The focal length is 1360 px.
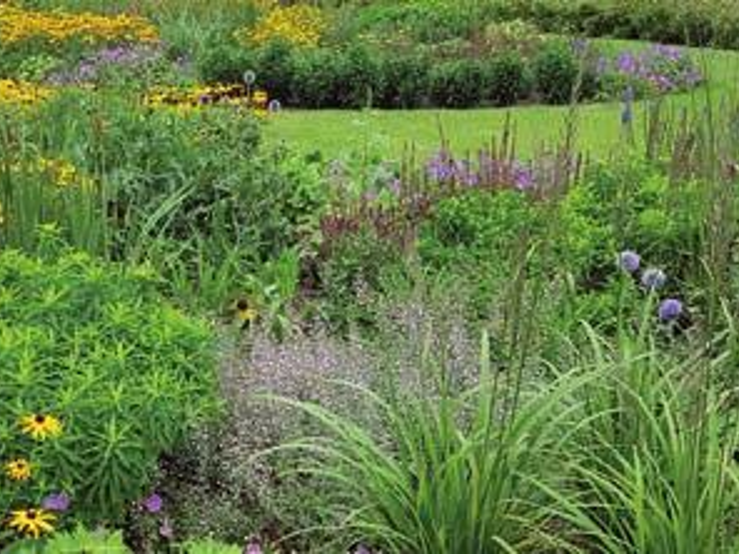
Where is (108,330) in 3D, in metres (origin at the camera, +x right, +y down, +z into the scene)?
(-0.74, 0.15, 3.81)

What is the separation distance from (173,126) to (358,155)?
1440 mm

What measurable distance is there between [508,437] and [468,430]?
0.47m

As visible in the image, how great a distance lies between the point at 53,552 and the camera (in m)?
3.07

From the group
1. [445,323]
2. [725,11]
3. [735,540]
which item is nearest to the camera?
[735,540]

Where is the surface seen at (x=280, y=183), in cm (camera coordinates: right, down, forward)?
(-38, -40, 575)

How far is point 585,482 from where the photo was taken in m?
3.61

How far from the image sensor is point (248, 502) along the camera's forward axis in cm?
385

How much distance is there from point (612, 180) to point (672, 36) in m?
9.92

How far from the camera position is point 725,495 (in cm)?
320

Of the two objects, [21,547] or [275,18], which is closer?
[21,547]

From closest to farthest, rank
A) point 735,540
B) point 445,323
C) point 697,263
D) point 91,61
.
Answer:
point 735,540 → point 445,323 → point 697,263 → point 91,61

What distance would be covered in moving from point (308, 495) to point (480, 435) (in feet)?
2.01

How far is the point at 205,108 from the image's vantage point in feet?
20.9

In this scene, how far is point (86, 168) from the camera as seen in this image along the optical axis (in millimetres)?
5157

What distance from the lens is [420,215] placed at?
576 centimetres

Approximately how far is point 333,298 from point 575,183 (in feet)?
4.35

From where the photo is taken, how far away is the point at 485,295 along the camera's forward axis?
16.0 ft

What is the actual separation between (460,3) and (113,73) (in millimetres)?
8463

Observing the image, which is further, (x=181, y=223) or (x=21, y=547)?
(x=181, y=223)

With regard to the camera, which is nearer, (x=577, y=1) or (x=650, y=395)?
(x=650, y=395)

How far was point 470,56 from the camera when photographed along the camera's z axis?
1166 centimetres

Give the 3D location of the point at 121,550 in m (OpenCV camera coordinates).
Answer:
(-0.57, 0.63, 3.06)
